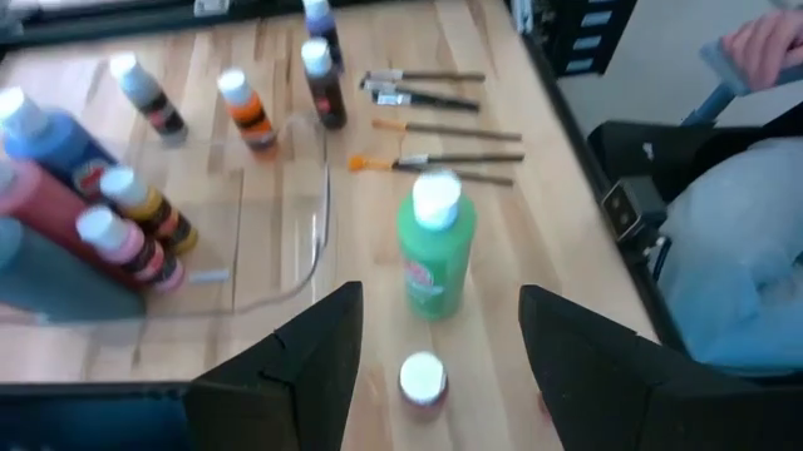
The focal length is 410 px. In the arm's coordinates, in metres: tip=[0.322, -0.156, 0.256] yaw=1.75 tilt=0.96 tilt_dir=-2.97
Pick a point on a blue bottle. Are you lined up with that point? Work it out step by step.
Blue bottle: at (48, 138)
Going straight down, the gripper lands at: (418, 437)
Gap right in the image ≈ -0.272 m
Gap up in the image ≈ 0.176 m
Image right, in the arm's axes = (cos(yaw), sin(yaw)) = (cos(1.75), sin(1.75)) = (-0.178, 0.984)
Image up, in the arm's axes = (-sin(yaw), cos(yaw)) = (-0.984, -0.178)
Move = gap right * image right + gap up * image up = -0.272 * (-0.178, 0.984) + 0.176 * (-0.984, -0.178) = (-0.125, -0.299) m
Target = tip + move = (0.322, -0.156) + (-0.125, -0.299) = (0.197, -0.455) m
Distance to move = sqrt((-0.125)^2 + (-0.299)^2) = 0.324 m
Lined up (within 0.02 m)? 0.324 >= 0.02, so no
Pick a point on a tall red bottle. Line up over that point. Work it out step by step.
Tall red bottle: at (38, 201)
Going straight down, the gripper lands at: (418, 437)
Gap right in the image ≈ -0.264 m
Gap up in the image ≈ 0.128 m
Image right, in the arm's axes = (cos(yaw), sin(yaw)) = (cos(1.75), sin(1.75)) = (-0.178, 0.984)
Image up, in the arm's axes = (-sin(yaw), cos(yaw)) = (-0.984, -0.178)
Move = gap right * image right + gap up * image up = -0.264 * (-0.178, 0.984) + 0.128 * (-0.984, -0.178) = (-0.079, -0.283) m
Target = tip + move = (0.322, -0.156) + (-0.079, -0.283) = (0.243, -0.439) m
Distance to move = sqrt((-0.079)^2 + (-0.283)^2) = 0.294 m
Already lined up (within 0.02 m)? 0.294 >= 0.02, so no
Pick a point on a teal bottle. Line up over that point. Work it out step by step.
Teal bottle: at (436, 219)
Going straight down, the gripper lands at: (418, 437)
Gap right in the image ≈ 0.007 m
Gap up in the image ≈ 0.090 m
Image right, in the arm's axes = (cos(yaw), sin(yaw)) = (cos(1.75), sin(1.75)) = (-0.178, 0.984)
Image up, in the arm's axes = (-sin(yaw), cos(yaw)) = (-0.984, -0.178)
Move = gap right * image right + gap up * image up = 0.007 * (-0.178, 0.984) + 0.090 * (-0.984, -0.178) = (-0.090, -0.009) m
Target = tip + move = (0.322, -0.156) + (-0.090, -0.009) = (0.232, -0.165) m
Distance to move = sqrt((-0.090)^2 + (-0.009)^2) = 0.090 m
Already lined up (within 0.02 m)? 0.090 >= 0.02, so no
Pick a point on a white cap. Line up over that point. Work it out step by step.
White cap: at (436, 188)
Going straight down, the gripper lands at: (418, 437)
Gap right in the image ≈ 0.007 m
Gap up in the image ≈ 0.105 m
Image right, in the arm's axes = (cos(yaw), sin(yaw)) = (cos(1.75), sin(1.75)) = (-0.178, 0.984)
Image up, in the arm's axes = (-sin(yaw), cos(yaw)) = (-0.984, -0.178)
Move = gap right * image right + gap up * image up = 0.007 * (-0.178, 0.984) + 0.105 * (-0.984, -0.178) = (-0.105, -0.012) m
Target = tip + move = (0.322, -0.156) + (-0.105, -0.012) = (0.217, -0.168) m
Distance to move = sqrt((-0.105)^2 + (-0.012)^2) = 0.106 m
Already lined up (within 0.02 m)? 0.106 >= 0.02, so no
